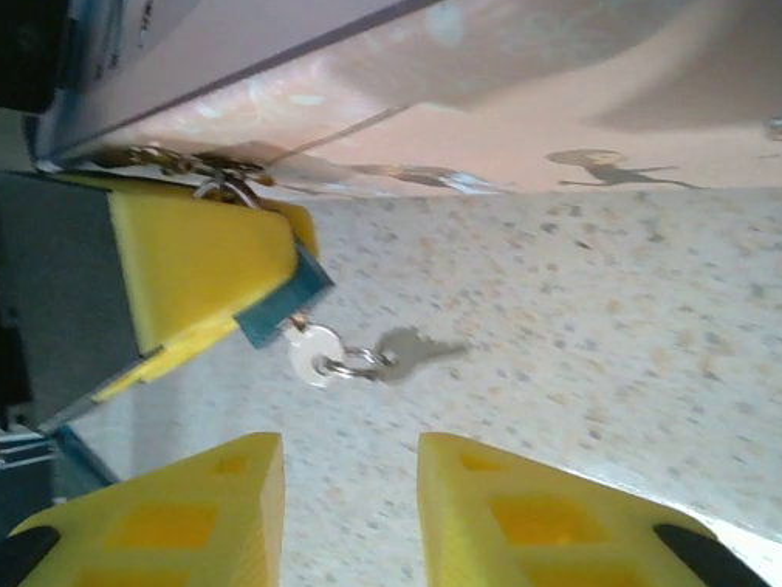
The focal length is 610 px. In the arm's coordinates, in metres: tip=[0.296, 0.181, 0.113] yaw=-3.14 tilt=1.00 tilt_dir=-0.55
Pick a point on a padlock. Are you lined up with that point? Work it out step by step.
Padlock: pixel (279, 304)
Spot straight below the gripper: (670, 367)
Offset right in the picture ≈ -0.047 m
Offset up in the picture ≈ 0.019 m
Picture right, in the arm's axes = (cos(yaw), sin(yaw)) = (cos(-3.14), sin(-3.14)) = (-1.000, -0.002)
Picture up, in the arm's axes = (-sin(yaw), cos(yaw)) = (0.002, -1.000)
Move = offset right · picture right + offset up · picture up = -0.047 · (-1.000, -0.002) + 0.019 · (0.002, -1.000) = (0.047, -0.019) m
Target = tip + move = (0.296, 0.181) + (0.047, -0.019) = (0.343, 0.162) m
Length of the move = √(0.047² + (-0.019)²) = 0.051 m
Lined up (within 0.02 m)? 0.051 ≥ 0.02, so no
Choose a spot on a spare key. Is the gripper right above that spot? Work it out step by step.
Spare key: pixel (420, 353)
Spot straight below the gripper: (670, 367)
Offset right in the picture ≈ -0.092 m
Offset up in the picture ≈ -0.010 m, ignoring height (the point only appears above the landing spot because of the viewpoint)
Picture right, in the arm's axes = (cos(yaw), sin(yaw)) = (cos(-3.14), sin(-3.14)) = (-1.000, -0.002)
Picture up, in the arm's axes = (-sin(yaw), cos(yaw)) = (0.002, -1.000)
Move = offset right · picture right + offset up · picture up = -0.092 · (-1.000, -0.002) + (-0.010) · (0.002, -1.000) = (0.092, 0.010) m
Target = tip + move = (0.296, 0.181) + (0.092, 0.010) = (0.388, 0.191) m
Length of the move = √(0.092² + 0.010²) = 0.093 m
Lined up (within 0.02 m)? 0.093 ≥ 0.02, so no
